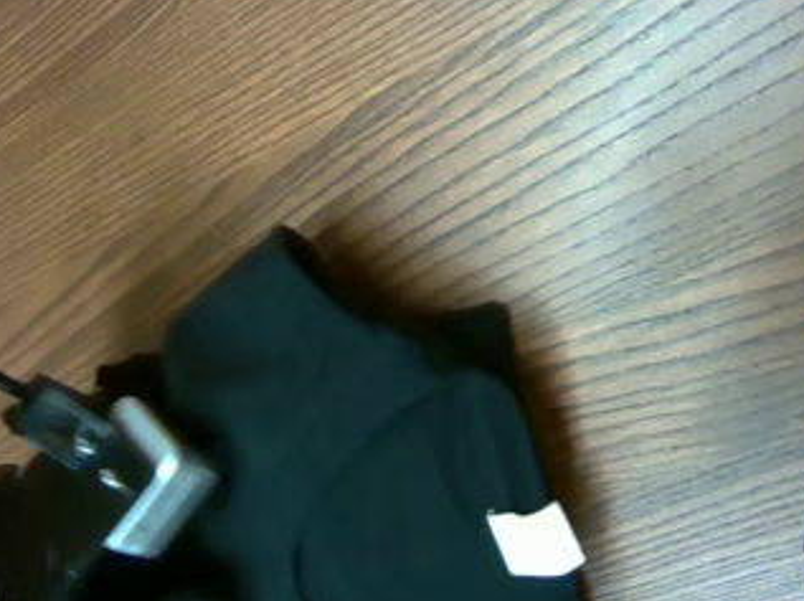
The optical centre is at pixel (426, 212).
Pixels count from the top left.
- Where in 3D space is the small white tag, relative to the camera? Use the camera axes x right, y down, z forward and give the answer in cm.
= (4.3, 12.7, 31.4)
